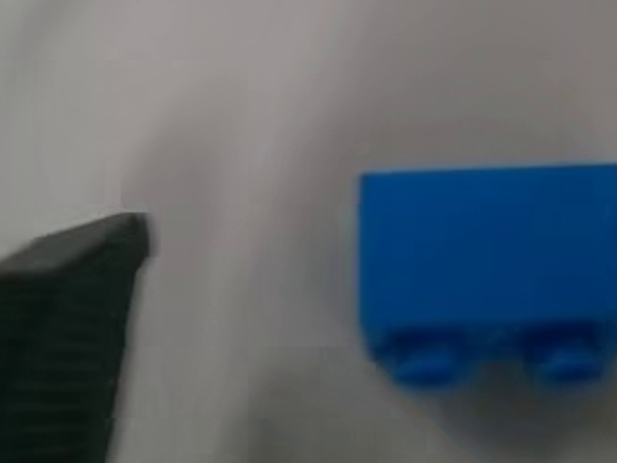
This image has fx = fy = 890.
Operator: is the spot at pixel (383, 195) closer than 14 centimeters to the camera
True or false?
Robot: True.
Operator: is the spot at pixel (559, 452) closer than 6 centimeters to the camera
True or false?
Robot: False.
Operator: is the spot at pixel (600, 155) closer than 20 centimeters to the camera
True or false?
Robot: True.
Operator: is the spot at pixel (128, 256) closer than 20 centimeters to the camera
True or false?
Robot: True.
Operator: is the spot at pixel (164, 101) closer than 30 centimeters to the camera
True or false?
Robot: True.
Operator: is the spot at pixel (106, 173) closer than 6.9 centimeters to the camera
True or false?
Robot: False.
